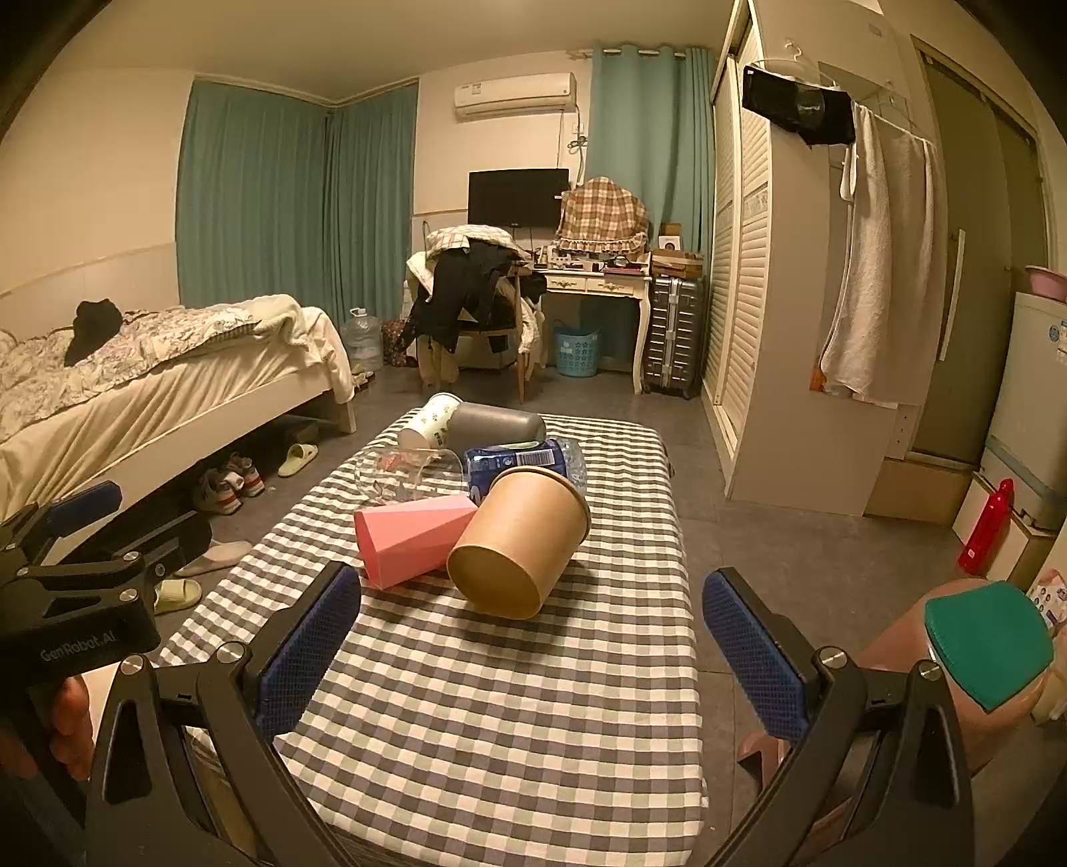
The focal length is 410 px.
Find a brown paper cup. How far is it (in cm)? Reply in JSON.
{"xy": [513, 552], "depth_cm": 25.5}
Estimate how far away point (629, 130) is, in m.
2.123
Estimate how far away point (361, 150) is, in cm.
269.4
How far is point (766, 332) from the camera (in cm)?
110.4
